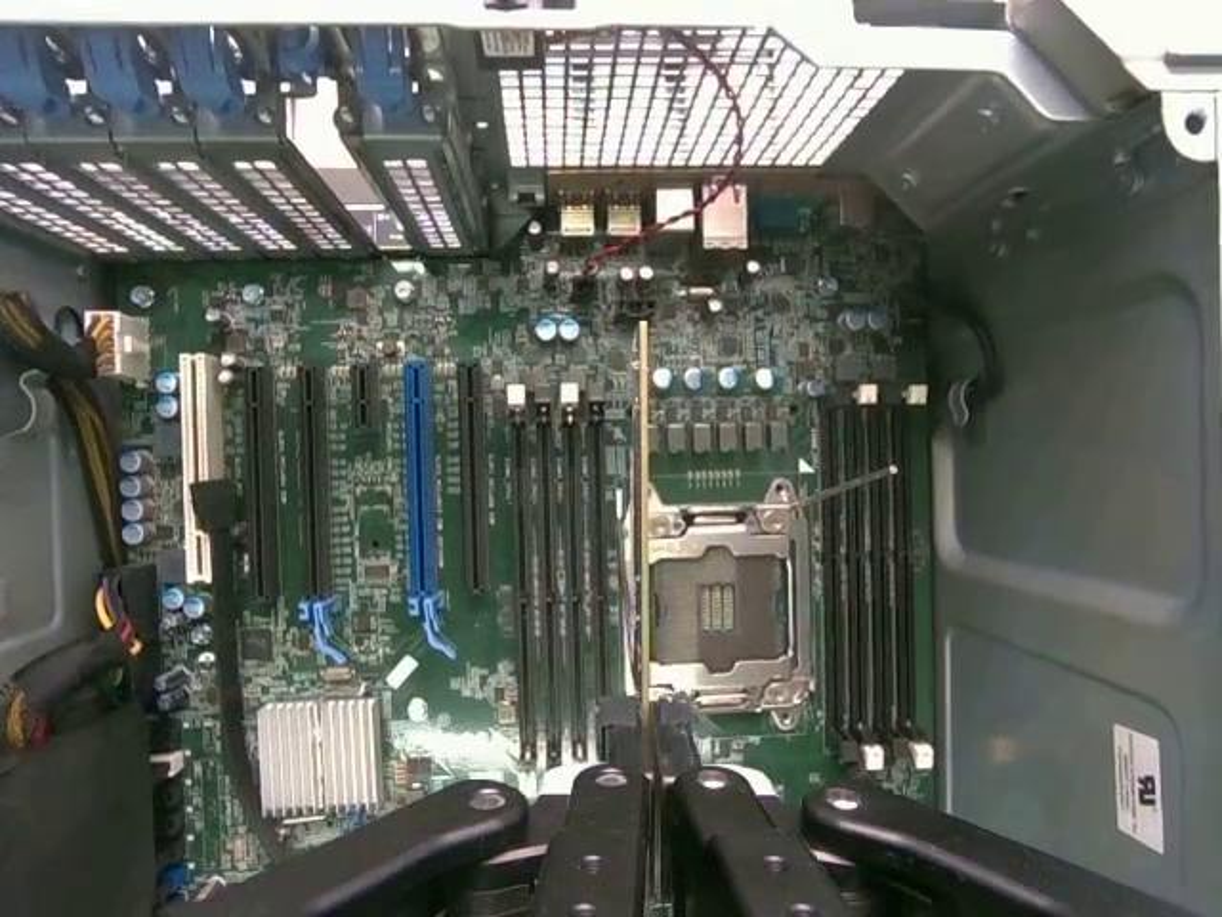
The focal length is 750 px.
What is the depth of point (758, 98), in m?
0.217
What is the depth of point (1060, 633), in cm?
23.7
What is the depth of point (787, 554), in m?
0.302
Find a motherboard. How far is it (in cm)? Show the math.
Location: (426, 430)
Edge pixels: (158, 575), (929, 505)
Size in pixels = sqrt((929 - 158)**2 + (575 - 505)**2) = 774 px
True size ~ 30.8 cm
Depth = focal length * true size / size in pixels = 750 * 30.8 / 774 = 29.8 cm
